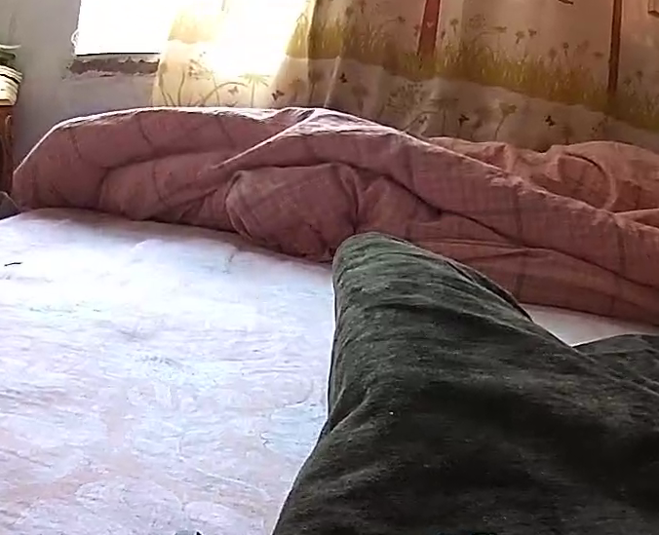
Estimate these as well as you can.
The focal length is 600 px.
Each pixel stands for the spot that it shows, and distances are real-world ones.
Operator: Compute the norm of the vector from the spot at (x=521, y=435) to the spot at (x=102, y=526).
Robot: 13.4cm
Operator: Compute the norm of the vector from the spot at (x=83, y=507) to the spot at (x=570, y=76).
Robot: 149.1cm
Operator: Compute the norm of the vector from the spot at (x=471, y=216) to the spot at (x=306, y=179).
Robot: 19.2cm
Operator: From where the camera stands, is the spot at (x=102, y=526) or the spot at (x=487, y=314) closer?
Robot: the spot at (x=102, y=526)
Operator: From this vantage point, how far off is the spot at (x=471, y=216)?
Robot: 65.9cm
Operator: Is the spot at (x=306, y=179) nearer to the point the photo was taken from than the spot at (x=83, y=507)? (Y/N)
Robot: N
